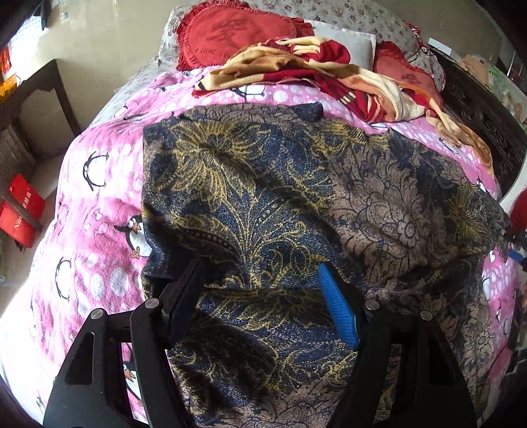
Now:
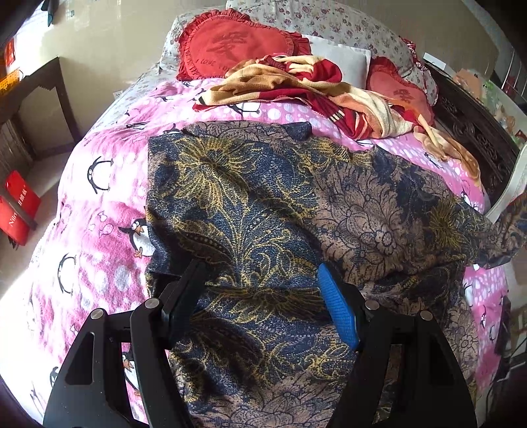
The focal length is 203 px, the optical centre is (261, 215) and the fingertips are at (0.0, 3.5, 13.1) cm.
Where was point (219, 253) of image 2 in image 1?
[224, 250]
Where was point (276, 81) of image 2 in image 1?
[281, 62]
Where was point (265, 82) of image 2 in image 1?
[269, 63]
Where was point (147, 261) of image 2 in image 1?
[145, 263]
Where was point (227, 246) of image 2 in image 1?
[234, 243]
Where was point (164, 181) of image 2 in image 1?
[161, 173]
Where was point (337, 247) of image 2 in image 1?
[357, 241]
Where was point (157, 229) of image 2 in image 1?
[154, 226]
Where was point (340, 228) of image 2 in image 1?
[359, 219]
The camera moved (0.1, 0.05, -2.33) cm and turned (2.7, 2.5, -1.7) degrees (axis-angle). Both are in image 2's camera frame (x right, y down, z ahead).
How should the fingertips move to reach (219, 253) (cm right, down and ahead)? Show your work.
Same point in image 1: (224, 250)
Lens distortion: small
With the camera's turn undone = (224, 250) rotated by (-2.7, -2.5, 1.7) degrees = (213, 259)
Disparity in x = 213 − 219 = -6 px, too small to triangulate
Depth ≈ 16.6 cm
Right of the camera = (x − centre x) × depth / focal length = (219 − 261) × 16.6 / 203 = -3.4 cm
Down from the camera = (y − centre y) × depth / focal length = (253 − 215) × 16.6 / 203 = 3.1 cm
From the fingertips = (right, down, depth) − fingertips = (-3.4, 3.1, 16.6) − (0.0, 3.5, 13.1) = (-3.4, -0.4, 3.5) cm
Between the fingers? no
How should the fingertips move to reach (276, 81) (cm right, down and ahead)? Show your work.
Same point in image 1: (281, 62)
Lens distortion: too large to triangulate
Depth ≈ 25.3 cm
Right of the camera ≈ 2.3 cm
Down from the camera ≈ -19.9 cm
From the fingertips = (right, down, depth) − fingertips = (2.3, -19.9, 25.3) − (0.0, 3.5, 13.1) = (2.3, -23.4, 12.2) cm
Between the fingers? no
